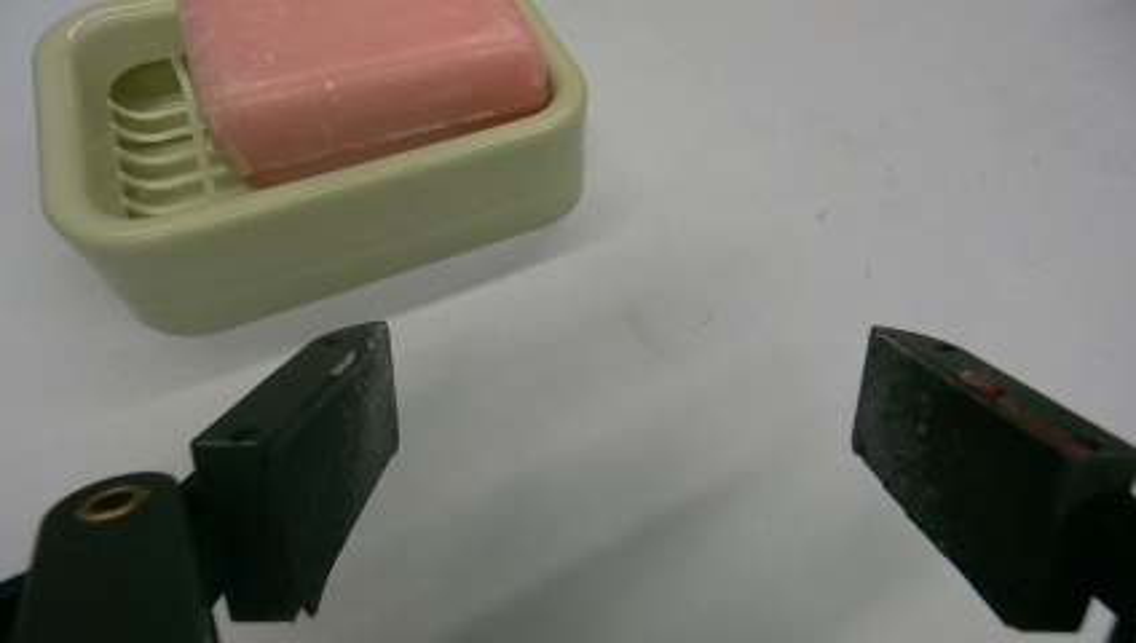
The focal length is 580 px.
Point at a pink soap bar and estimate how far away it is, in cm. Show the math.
Location: (341, 81)
Endpoints: (196, 93), (547, 93)
Apparent size = 547 − 196 = 351 px
Physical size ≈ 7.6 cm
Depth = focal length × physical size ÷ apparent size = 580 × 7.6 ÷ 351 = 12.6 cm
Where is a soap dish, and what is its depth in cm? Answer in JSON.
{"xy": [215, 250], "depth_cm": 12.2}
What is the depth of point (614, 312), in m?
0.15
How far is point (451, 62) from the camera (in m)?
0.13
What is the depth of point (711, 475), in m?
0.13
